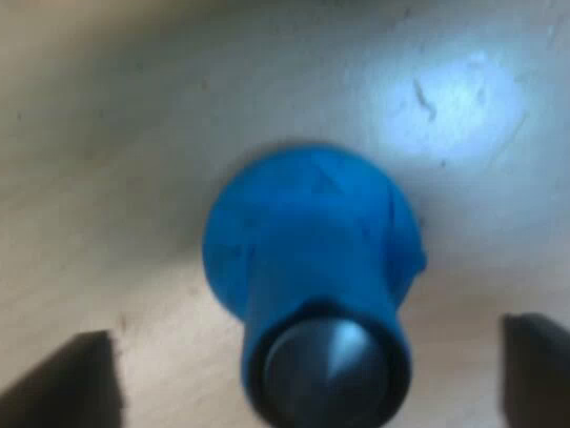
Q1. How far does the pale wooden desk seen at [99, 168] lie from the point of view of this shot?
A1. around 6.0in

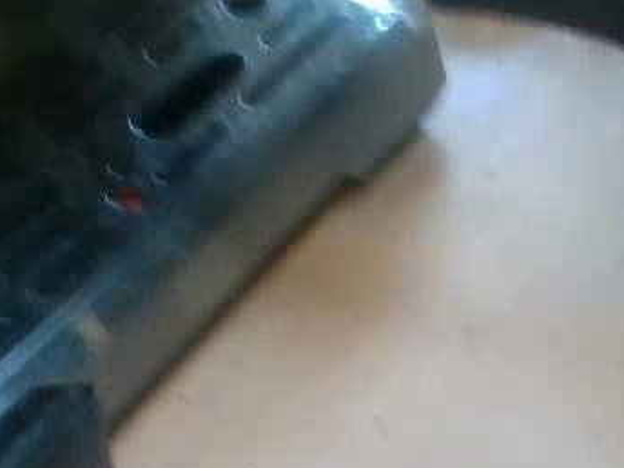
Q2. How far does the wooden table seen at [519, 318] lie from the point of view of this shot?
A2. around 16.5in

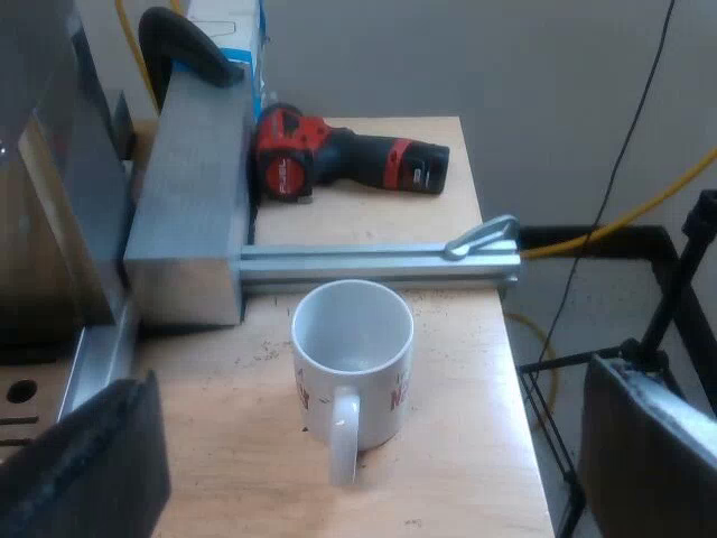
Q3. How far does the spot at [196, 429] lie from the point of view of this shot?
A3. around 19.7in

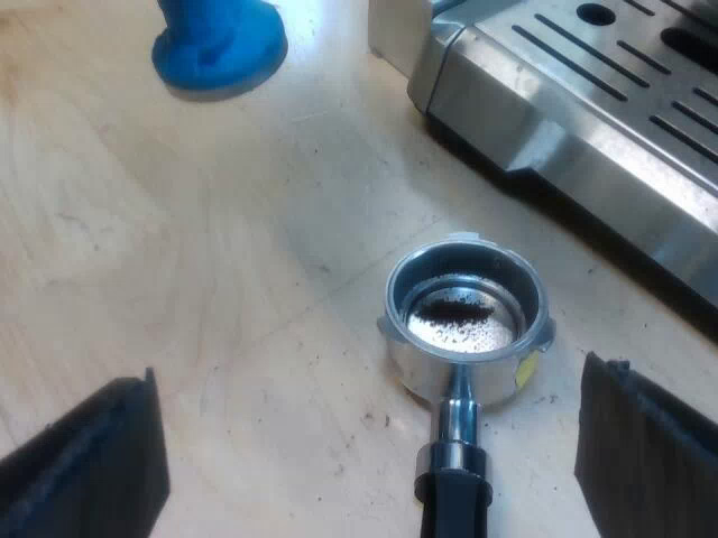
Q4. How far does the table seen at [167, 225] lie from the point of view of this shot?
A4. around 12.4in

